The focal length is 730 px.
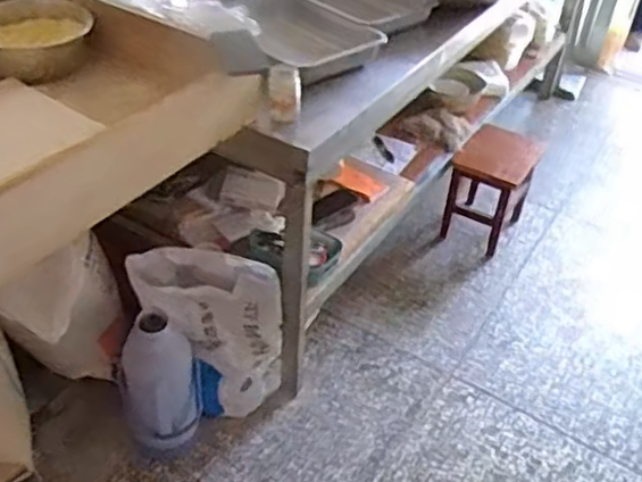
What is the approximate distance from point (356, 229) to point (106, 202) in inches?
35.03

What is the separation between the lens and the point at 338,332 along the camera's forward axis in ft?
7.017

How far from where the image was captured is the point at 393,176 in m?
2.132

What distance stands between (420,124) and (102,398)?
1.269 m

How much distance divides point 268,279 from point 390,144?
2.751ft

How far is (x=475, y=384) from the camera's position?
2.033 meters

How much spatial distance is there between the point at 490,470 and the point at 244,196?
917 mm

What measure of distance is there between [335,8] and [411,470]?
119.9cm

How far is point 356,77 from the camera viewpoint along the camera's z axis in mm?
1667

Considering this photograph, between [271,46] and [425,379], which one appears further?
[425,379]

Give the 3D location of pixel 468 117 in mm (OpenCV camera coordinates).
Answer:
(504, -421, 2520)

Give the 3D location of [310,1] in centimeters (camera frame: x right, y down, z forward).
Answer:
(-2.7, -63.4, 193.8)

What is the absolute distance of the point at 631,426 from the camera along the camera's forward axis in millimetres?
1981

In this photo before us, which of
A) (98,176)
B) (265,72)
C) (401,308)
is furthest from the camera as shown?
(401,308)

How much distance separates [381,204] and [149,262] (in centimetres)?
69.2

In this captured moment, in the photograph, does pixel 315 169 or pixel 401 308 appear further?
pixel 401 308

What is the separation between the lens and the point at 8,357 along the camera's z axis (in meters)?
1.541

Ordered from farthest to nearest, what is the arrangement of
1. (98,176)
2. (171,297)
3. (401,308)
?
(401,308)
(171,297)
(98,176)

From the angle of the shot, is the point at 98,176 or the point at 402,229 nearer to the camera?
the point at 98,176

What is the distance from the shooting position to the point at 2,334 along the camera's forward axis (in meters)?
1.510

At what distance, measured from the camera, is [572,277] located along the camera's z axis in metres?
2.466

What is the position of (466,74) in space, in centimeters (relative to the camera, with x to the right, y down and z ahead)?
(48.0, -55.0, 244.0)

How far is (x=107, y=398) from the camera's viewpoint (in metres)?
1.957
